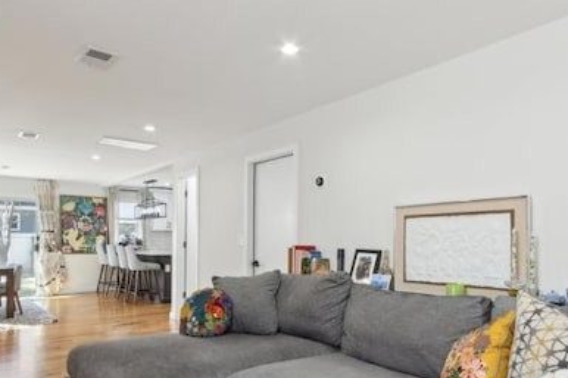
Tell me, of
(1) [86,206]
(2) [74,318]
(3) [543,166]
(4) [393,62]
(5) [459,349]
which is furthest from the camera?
(1) [86,206]

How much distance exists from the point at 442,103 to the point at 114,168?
5998mm

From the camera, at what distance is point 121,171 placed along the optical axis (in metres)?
7.90

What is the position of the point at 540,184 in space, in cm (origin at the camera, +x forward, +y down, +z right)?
(242, -2, 140)

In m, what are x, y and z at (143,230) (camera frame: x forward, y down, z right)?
(10.07, 0.95, -3.13)

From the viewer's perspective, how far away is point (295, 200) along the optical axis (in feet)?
14.0

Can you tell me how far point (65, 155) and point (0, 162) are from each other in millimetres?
1541

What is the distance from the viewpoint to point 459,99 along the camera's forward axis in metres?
2.89

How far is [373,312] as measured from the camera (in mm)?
2459

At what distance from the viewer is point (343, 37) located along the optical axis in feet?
8.96

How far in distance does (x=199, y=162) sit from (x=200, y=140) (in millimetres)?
643

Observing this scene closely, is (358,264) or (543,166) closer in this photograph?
(543,166)

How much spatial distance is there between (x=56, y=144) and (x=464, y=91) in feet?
16.2

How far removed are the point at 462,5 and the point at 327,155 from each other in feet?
5.79

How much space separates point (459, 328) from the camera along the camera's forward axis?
2041 millimetres

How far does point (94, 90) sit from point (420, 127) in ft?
8.29

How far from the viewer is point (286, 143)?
443 centimetres

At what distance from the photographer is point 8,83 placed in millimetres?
3604

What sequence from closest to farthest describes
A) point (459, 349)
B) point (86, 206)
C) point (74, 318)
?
1. point (459, 349)
2. point (74, 318)
3. point (86, 206)

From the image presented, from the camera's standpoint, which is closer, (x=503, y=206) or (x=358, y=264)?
(x=503, y=206)

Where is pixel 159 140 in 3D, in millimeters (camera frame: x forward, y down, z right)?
(5407, -548, -1455)

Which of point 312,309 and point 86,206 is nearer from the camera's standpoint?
point 312,309

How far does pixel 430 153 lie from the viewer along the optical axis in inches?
119
